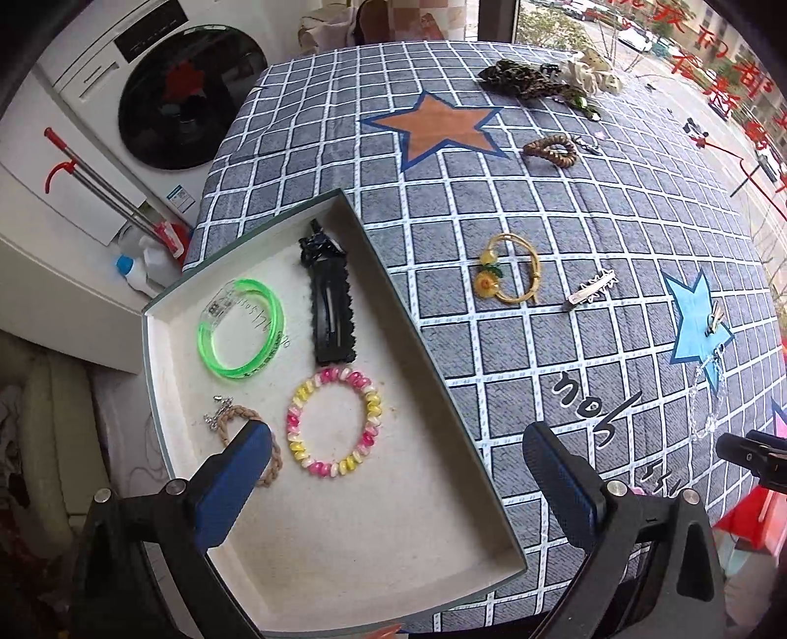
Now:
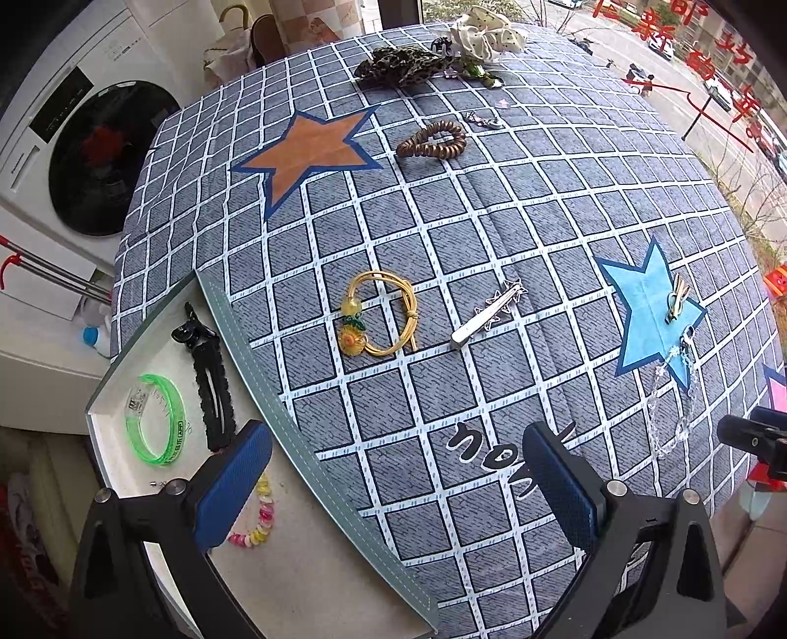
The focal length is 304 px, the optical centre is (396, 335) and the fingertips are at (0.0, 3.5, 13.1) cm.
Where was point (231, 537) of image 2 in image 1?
[312, 466]
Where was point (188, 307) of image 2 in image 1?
[314, 223]
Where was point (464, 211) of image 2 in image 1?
[574, 210]
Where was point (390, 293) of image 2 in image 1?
[518, 256]
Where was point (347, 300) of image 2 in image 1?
[486, 251]
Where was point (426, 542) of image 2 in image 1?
[520, 481]
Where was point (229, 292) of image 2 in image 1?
[361, 221]
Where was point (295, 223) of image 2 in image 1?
[434, 181]
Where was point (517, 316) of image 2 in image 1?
[608, 298]
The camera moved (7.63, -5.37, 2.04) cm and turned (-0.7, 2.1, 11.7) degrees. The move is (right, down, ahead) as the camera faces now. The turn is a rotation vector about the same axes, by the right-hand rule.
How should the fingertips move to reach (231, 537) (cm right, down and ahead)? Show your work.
In image 1: (312, 466)
Lens distortion: too large to triangulate
Depth by eye: about 16.3 cm
Right of the camera: about -12.2 cm
Down from the camera: about 15.0 cm
Offset = (right, down, depth) - fingertips = (-12.2, 15.0, 16.3) - (0.0, 3.5, 13.1) = (-12.2, 11.5, 3.2) cm
Would closing now pinch that exact spot? no
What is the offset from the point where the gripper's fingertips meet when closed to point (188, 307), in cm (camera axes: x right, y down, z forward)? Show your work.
In image 1: (314, 223)
Lens distortion: too large to triangulate
Depth by eye: about 19.7 cm
Right of the camera: about -16.4 cm
Down from the camera: about -2.2 cm
Offset = (right, down, depth) - fingertips = (-16.4, -2.2, 19.7) - (0.0, 3.5, 13.1) = (-16.4, -5.7, 6.6) cm
Would closing now pinch that exact spot? no
